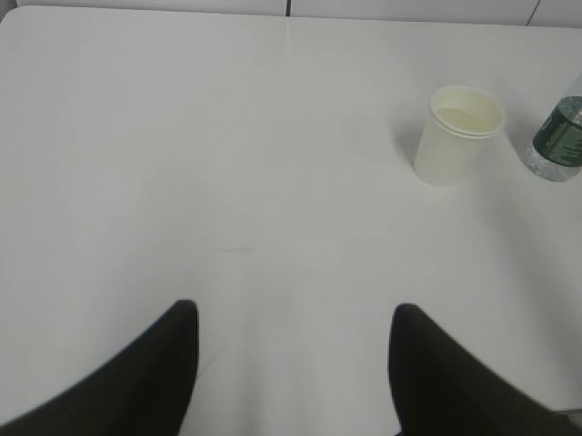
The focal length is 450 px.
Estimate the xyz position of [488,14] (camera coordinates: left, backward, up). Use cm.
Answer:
(-31.3, -71.3, 29.7)

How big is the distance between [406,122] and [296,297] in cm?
27.4

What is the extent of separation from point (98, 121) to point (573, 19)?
0.75m

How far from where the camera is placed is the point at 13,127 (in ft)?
1.54

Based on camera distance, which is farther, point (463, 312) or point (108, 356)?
point (463, 312)

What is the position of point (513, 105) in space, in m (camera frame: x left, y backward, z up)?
(-0.284, -0.577, 0.124)

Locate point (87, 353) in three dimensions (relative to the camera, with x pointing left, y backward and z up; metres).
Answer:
(0.149, -0.331, -0.111)

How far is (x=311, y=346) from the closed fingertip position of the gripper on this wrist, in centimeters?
24.3

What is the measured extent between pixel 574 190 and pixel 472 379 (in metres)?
0.49

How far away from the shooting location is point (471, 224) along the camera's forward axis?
0.44 m

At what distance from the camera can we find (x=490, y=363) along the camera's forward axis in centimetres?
35.5

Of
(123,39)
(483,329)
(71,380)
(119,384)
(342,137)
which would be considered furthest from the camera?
(123,39)

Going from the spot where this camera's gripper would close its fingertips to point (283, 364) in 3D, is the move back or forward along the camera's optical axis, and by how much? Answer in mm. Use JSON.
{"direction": "forward", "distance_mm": 218}

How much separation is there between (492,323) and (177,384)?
34.3 cm

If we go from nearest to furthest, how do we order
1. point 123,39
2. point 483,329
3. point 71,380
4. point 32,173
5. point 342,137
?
point 71,380 → point 483,329 → point 32,173 → point 342,137 → point 123,39

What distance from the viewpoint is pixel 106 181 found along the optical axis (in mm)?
435

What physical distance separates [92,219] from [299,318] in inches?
8.12

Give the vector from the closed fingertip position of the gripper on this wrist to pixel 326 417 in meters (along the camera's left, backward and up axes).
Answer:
(-0.023, -0.198, -0.120)

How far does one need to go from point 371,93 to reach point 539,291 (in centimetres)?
29.8

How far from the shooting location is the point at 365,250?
1.352 ft

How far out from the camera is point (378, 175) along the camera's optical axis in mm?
475

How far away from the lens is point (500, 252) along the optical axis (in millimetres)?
426

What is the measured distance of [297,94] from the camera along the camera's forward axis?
0.55 metres

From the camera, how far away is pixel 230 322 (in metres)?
0.36

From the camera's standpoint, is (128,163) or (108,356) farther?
(128,163)

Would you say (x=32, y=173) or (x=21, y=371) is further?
(x=32, y=173)

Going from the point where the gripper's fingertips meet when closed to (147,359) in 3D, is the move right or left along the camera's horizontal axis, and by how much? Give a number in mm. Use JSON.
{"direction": "left", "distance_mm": 30}
